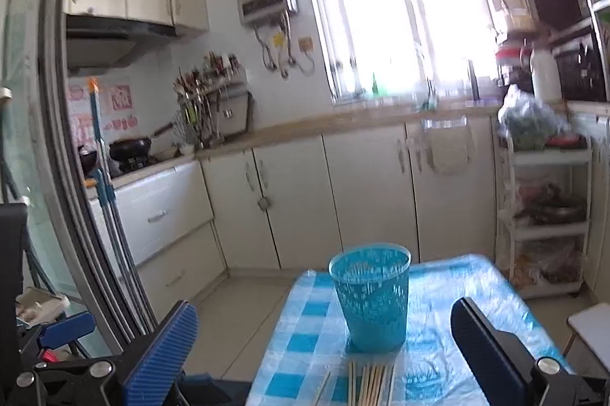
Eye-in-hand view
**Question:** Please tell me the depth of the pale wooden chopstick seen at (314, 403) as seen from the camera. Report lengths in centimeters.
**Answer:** I'd estimate 40.9 centimeters.

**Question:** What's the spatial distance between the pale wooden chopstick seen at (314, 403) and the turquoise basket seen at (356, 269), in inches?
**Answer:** They're about 9.8 inches apart.

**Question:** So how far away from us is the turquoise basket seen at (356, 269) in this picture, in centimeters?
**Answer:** Estimated at 55.5 centimeters.

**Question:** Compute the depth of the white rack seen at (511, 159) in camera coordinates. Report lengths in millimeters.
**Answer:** The camera is 903 millimeters from the white rack seen at (511, 159).

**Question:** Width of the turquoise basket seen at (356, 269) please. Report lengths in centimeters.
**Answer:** That'd be about 11.1 centimeters.

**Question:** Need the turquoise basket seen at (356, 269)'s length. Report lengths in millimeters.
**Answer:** It's 191 millimeters long.

